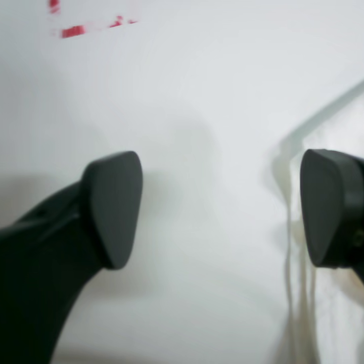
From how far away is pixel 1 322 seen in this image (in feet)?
0.211

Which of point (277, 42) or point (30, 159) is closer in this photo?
point (277, 42)

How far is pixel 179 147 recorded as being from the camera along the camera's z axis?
0.217 metres

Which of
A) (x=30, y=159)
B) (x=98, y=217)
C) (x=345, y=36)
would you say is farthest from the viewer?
(x=30, y=159)

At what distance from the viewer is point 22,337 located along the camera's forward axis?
69 mm

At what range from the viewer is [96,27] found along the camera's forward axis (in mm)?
256

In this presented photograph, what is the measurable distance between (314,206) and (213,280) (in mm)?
134

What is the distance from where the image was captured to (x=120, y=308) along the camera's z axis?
231mm

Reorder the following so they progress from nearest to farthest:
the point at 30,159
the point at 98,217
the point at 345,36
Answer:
the point at 98,217 → the point at 345,36 → the point at 30,159

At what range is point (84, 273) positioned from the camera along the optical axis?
0.087m

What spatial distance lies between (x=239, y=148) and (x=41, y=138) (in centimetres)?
18.3

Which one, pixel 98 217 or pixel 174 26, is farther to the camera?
pixel 174 26

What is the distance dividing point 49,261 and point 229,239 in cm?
14.2

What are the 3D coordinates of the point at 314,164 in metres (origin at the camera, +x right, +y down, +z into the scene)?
(0.045, -0.006, 0.087)

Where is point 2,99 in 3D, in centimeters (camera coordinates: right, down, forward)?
(-16.9, -7.9, 29.5)

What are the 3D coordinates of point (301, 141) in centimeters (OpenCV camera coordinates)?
(8.3, -2.8, 18.1)

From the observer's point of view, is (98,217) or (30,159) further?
(30,159)

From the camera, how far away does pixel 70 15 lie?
0.269 meters

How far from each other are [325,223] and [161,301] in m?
0.172

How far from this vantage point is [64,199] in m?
0.085

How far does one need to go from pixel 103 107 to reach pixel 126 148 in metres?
0.044

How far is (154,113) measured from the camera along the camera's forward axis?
22.8cm
